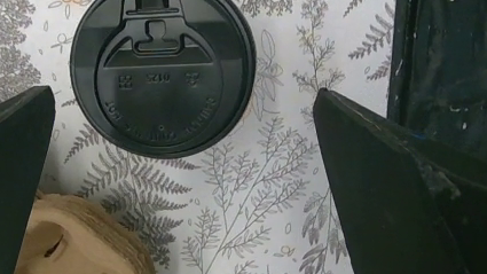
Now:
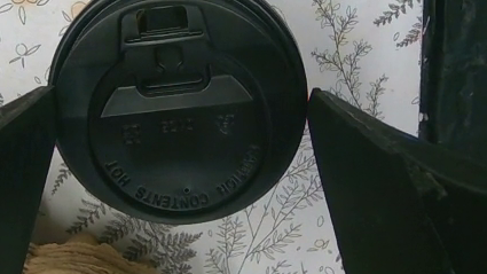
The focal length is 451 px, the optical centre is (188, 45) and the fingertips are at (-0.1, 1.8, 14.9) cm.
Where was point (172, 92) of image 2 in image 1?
[156, 54]
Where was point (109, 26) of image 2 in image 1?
[116, 2]
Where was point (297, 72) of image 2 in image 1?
[244, 45]
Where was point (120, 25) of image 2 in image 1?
[123, 2]
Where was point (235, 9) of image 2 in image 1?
out of view
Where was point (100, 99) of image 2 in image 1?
[105, 54]
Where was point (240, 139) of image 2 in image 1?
[201, 92]
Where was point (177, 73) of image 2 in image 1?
[160, 41]
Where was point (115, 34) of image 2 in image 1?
[119, 8]
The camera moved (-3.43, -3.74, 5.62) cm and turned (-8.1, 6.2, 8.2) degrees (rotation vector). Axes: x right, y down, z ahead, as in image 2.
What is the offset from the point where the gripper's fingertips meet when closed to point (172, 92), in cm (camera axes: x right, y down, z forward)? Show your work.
Same point in image 1: (156, 54)
Lens distortion: small
Corrected for the turn = (156, 54) rotated by (8.1, -6.2, -8.2) degrees = (103, -2)
Shift in y = -2 - 92 = -94 px
Pixels from centre = -2 - 45 = -47 px
Depth = (focal length * move down - pixels from centre * move ahead) / shift = (451 * (-3.74) - (-47) * 5.62) / (-94) = (-1686.74 - (-264.14)) / (-94) = -1422.6 / (-94) = 15.1 cm
Right of the camera = (x - centre x) * depth / focal length = (172 - 188) * 15.1 / 451 = -0.5 cm
Down from the camera = (y - centre y) * depth / focal length = (92 - 45) * 15.1 / 451 = 1.6 cm
From the fingertips = (right, down, depth) - fingertips = (-0.5, 1.6, 15.1) - (-0.1, 1.8, 14.9) = (-0.4, -0.2, 0.2) cm
Between the fingers? yes
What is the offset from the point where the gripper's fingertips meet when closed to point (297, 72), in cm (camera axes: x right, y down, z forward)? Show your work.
Same point in image 1: (244, 45)
Lens distortion: small
Corrected for the turn = (244, 45) rotated by (8.1, -6.2, -8.2) degrees = (190, -23)
Shift in x = 190 - 297 = -107 px
Pixels from centre = 190 - 188 = 2 px
Depth = (focal length * move right - pixels from centre * move ahead) / shift = (451 * (-3.43) - 2 * 5.62) / (-107) = (-1546.93 - 11.24) / (-107) = -1558.17 / (-107) = 14.6 cm
Right of the camera = (x - centre x) * depth / focal length = (297 - 188) * 14.6 / 451 = 3.5 cm
Down from the camera = (y - centre y) * depth / focal length = (72 - 45) * 14.6 / 451 = 0.9 cm
From the fingertips = (right, down, depth) - fingertips = (3.5, 0.9, 14.6) - (-0.1, 1.8, 14.9) = (3.6, -0.9, -0.3) cm
Between the fingers? maybe
